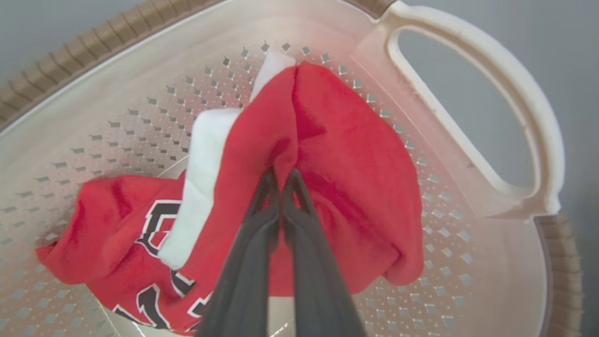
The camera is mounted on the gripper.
<question>Measure how far the basket at x=110, y=99 and the spot at x=33, y=36 are from each other.</question>
<answer>7.8 cm</answer>
<question>Find the depth of the basket at x=110, y=99.</question>
<answer>13.1 cm</answer>
<question>Need the farther of the spot at x=44, y=35 and the spot at x=506, y=38 from the camera.</question>
<answer>the spot at x=506, y=38</answer>
<question>ok so the spot at x=33, y=36 and the spot at x=194, y=22, which one is further away from the camera in this shot</question>
<answer>the spot at x=33, y=36</answer>
<question>What's the camera depth reading for the spot at x=568, y=196?</question>
<answer>29.5 cm</answer>
<question>The spot at x=90, y=55 to the spot at x=506, y=38, how far?</question>
<answer>39.6 cm</answer>
<question>I need to know: is the spot at x=90, y=55 nearer the camera than the spot at x=430, y=216 is? (Y/N)</question>
<answer>Y</answer>
<question>What's the length of the vector from the spot at x=194, y=22 to the spot at x=430, y=216?</question>
<answer>20.2 cm</answer>
